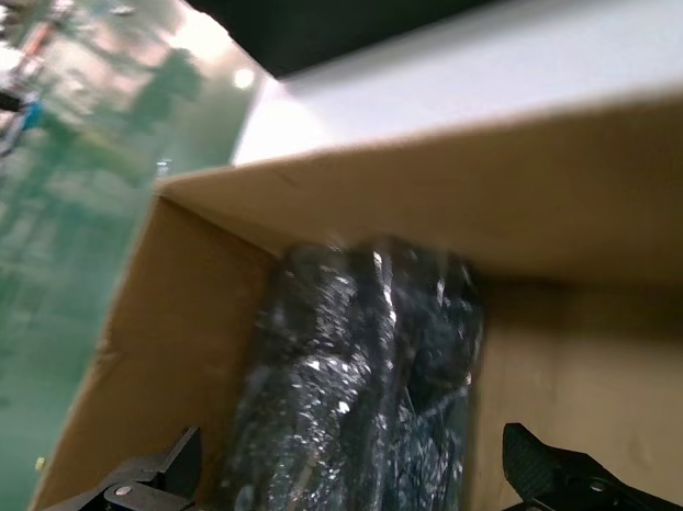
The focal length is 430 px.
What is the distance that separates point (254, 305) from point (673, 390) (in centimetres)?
26.5

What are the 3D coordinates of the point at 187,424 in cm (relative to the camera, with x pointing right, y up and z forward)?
(-10.5, -11.6, 29.1)

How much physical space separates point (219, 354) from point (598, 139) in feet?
0.88

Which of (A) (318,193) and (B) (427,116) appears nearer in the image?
(A) (318,193)

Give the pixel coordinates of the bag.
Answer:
(362, 368)

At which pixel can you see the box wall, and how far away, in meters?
(450, 204), 0.198 meters

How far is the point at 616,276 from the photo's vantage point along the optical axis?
0.23 m

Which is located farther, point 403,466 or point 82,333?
point 82,333

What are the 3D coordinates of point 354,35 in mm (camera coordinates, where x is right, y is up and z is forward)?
(13, 229, 447)

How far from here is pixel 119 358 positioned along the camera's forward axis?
0.26 m

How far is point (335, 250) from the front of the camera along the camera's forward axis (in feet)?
1.01

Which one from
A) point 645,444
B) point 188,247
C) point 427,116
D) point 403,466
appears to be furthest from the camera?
point 427,116

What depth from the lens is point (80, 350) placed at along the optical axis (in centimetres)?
242.7

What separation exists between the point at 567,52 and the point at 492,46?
0.06 meters

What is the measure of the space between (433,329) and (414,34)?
12.24 inches

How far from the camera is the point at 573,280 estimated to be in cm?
25.1

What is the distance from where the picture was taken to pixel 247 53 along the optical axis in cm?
50.6

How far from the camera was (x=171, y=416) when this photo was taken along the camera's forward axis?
0.28 metres

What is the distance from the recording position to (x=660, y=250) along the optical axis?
19.3 centimetres
